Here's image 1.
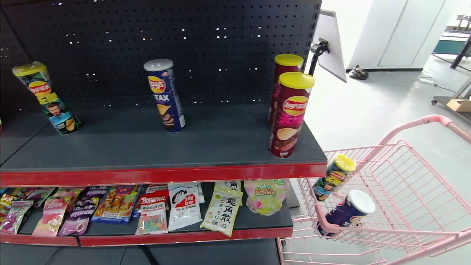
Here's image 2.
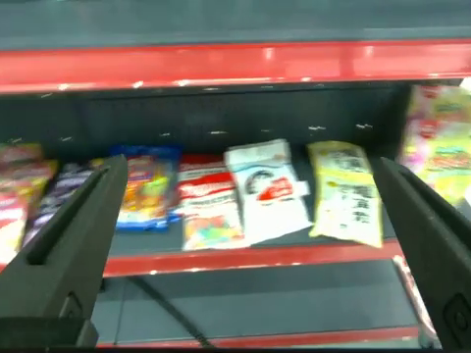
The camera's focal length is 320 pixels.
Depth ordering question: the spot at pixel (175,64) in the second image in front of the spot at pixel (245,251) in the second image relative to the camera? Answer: Yes.
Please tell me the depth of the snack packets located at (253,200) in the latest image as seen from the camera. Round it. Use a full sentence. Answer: The z-distance from the camera to the snack packets located at (253,200) in the latest image is 67 cm.
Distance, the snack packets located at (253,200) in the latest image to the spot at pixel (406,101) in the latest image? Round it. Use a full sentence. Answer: A string stretched from the snack packets located at (253,200) in the latest image to the spot at pixel (406,101) in the latest image would measure 44 cm.
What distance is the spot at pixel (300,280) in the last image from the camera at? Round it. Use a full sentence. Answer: The spot at pixel (300,280) in the last image lies at roughly 100 cm from the camera.
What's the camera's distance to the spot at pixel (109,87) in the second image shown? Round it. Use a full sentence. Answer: As far as I can tell, the spot at pixel (109,87) in the second image shown is 34 cm from the camera.
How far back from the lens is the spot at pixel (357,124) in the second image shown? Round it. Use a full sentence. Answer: The camera depth at the spot at pixel (357,124) in the second image shown is 81 cm.
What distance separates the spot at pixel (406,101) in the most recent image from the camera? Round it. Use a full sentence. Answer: The range from the camera to the spot at pixel (406,101) in the most recent image is 77 cm.
